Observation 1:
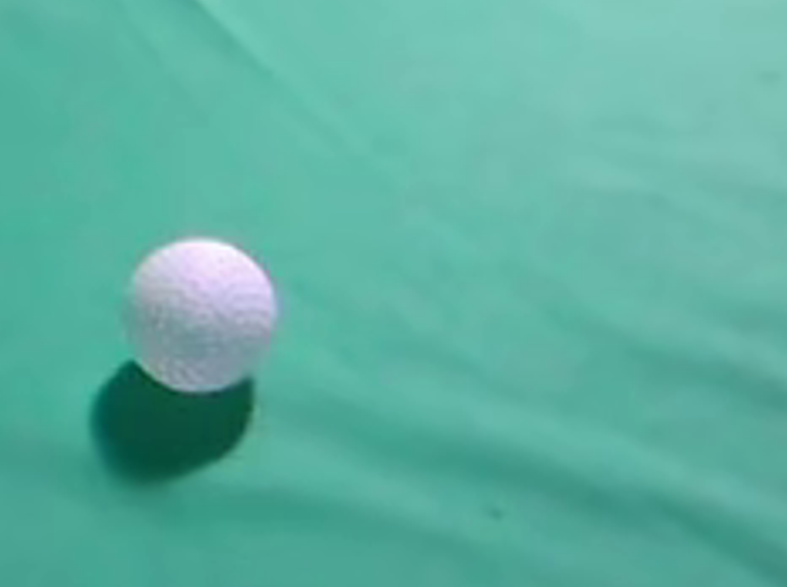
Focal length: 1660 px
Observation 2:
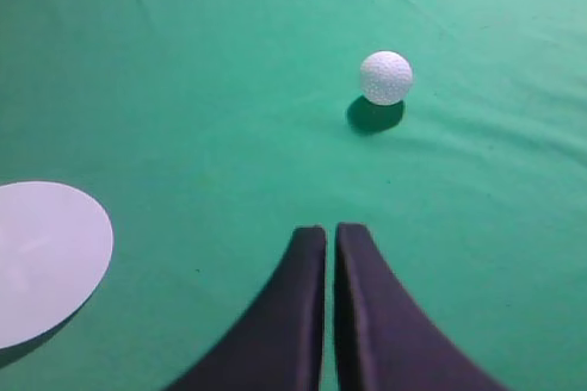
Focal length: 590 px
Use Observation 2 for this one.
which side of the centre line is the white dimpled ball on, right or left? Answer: Right.
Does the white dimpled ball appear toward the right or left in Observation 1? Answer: Left.
